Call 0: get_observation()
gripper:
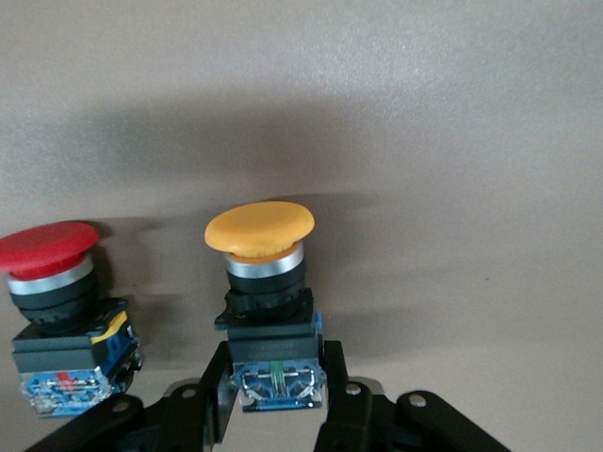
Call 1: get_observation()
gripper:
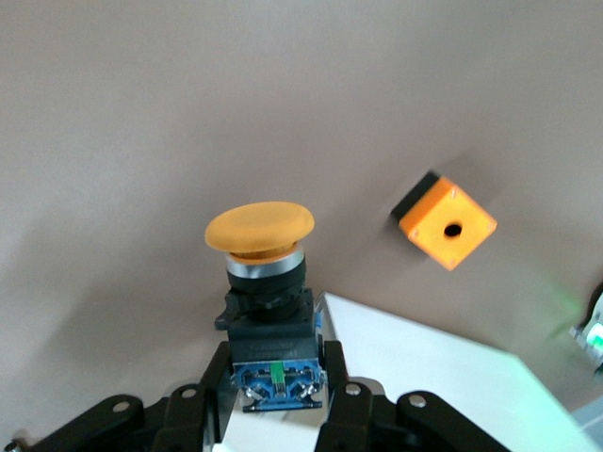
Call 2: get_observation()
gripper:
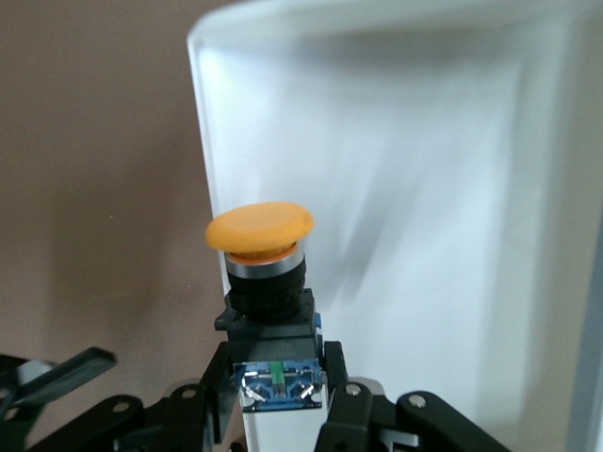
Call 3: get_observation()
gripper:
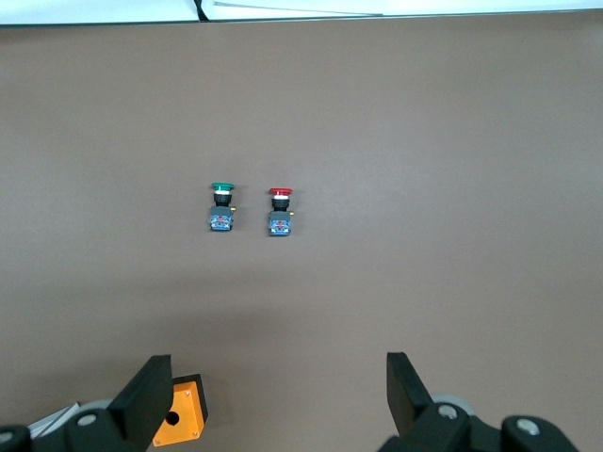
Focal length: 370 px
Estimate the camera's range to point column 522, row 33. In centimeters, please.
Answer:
roughly 63.2 centimeters
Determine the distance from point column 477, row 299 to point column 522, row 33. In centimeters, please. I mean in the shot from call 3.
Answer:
roughly 47.4 centimeters
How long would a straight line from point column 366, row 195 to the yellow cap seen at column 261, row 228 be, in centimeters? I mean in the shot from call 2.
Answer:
roughly 12.7 centimeters
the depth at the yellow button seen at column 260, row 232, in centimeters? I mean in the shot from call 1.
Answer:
roughly 13.0 centimeters
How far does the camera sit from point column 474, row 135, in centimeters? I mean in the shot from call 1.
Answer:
roughly 42.5 centimeters
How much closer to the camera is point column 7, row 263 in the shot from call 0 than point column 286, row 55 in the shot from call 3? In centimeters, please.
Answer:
49.1 centimeters
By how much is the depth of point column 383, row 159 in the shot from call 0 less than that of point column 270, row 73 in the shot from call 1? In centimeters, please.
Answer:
22.6 centimeters
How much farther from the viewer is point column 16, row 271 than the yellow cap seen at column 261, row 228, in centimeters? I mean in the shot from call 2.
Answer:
roughly 25.3 centimeters
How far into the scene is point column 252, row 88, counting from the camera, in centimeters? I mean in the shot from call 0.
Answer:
roughly 14.0 centimeters
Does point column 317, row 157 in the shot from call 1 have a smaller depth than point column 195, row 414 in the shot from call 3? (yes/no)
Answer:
yes
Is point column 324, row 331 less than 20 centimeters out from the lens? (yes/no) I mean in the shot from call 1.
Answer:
no
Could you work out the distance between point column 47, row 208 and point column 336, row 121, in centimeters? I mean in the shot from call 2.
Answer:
roughly 31.6 centimeters
